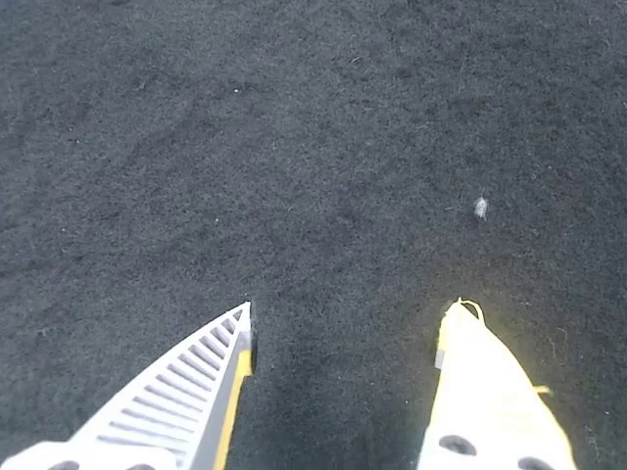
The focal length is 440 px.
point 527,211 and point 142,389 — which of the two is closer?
point 142,389

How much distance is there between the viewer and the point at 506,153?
0.190 meters

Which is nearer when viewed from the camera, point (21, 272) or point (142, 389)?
point (142, 389)

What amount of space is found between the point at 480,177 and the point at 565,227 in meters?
0.038

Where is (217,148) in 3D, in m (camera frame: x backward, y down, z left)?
(-0.193, -0.038, 0.041)

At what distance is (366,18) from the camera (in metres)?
0.207

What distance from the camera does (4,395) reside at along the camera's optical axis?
0.542 feet

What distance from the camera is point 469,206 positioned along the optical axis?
18.5 centimetres

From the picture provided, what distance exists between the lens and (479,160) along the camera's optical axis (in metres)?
0.190

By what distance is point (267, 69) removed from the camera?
0.684 ft

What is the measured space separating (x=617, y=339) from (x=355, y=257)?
0.334ft

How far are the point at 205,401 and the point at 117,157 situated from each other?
13.6 cm

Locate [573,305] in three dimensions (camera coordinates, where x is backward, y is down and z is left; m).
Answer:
(-0.169, 0.026, -0.099)

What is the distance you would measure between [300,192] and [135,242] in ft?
0.233

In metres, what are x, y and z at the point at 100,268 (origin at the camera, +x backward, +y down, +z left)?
(-0.181, 0.013, 0.086)

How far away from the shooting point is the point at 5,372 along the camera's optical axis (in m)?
0.168

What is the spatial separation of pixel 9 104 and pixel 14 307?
98mm

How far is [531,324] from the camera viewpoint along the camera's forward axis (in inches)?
6.56

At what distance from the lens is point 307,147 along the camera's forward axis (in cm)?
19.4

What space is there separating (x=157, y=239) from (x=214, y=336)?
0.087m

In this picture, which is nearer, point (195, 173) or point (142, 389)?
point (142, 389)
